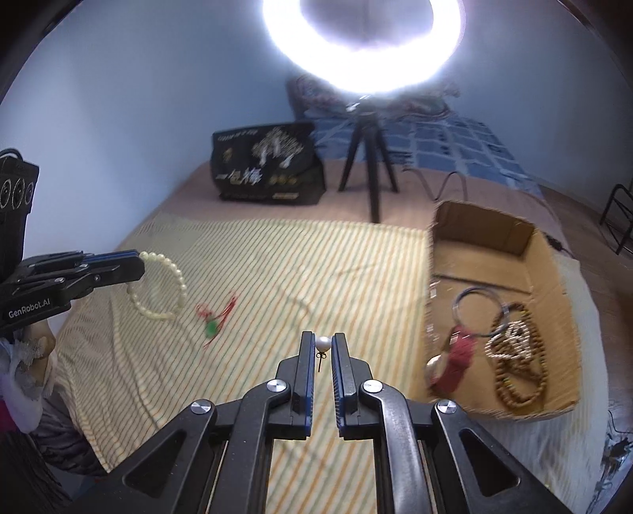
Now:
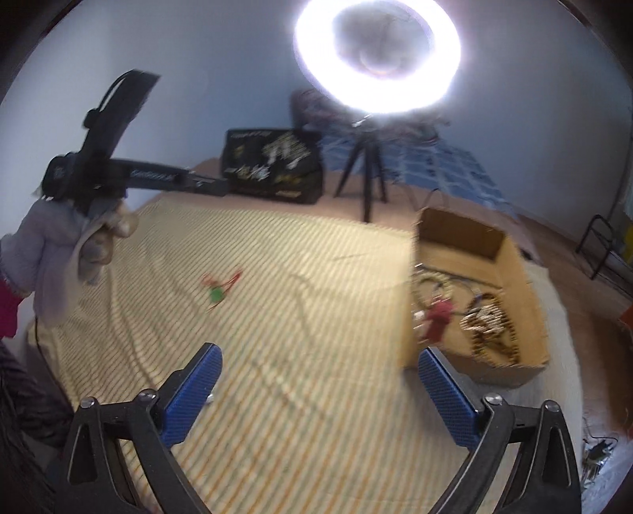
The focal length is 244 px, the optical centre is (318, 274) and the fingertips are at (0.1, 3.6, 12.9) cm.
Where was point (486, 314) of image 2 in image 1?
[514, 333]
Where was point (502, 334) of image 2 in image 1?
[531, 360]
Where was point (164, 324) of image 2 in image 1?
[163, 363]
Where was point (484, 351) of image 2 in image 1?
[509, 381]
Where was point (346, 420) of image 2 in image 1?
[348, 469]
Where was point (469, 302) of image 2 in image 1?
[495, 318]
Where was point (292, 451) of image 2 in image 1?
[291, 499]
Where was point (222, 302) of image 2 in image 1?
[217, 336]
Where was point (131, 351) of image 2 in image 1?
[136, 391]
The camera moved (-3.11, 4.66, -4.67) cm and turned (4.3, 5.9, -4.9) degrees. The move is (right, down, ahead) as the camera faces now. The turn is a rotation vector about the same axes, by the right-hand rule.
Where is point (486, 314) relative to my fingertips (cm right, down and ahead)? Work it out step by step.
Same point in image 1: (514, 333)
Lens distortion: too large to triangulate
Estimated depth ≈ 26.1 cm
Right of the camera ≈ 22.0 cm
Down from the camera ≈ 5.2 cm
Offset = (right, down, depth) − fingertips = (22.0, 5.2, 26.1) − (0.1, 3.6, 12.9) = (21.9, 1.6, 13.2) cm
Between the fingers? no
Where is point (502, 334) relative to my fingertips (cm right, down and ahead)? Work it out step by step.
Same point in image 1: (531, 360)
Lens distortion: too large to triangulate
Estimated depth ≈ 24.5 cm
Right of the camera ≈ 24.1 cm
Down from the camera ≈ 7.9 cm
Offset = (right, down, depth) − fingertips = (24.1, 7.9, 24.5) − (0.1, 3.6, 12.9) = (24.0, 4.3, 11.6) cm
Between the fingers? no
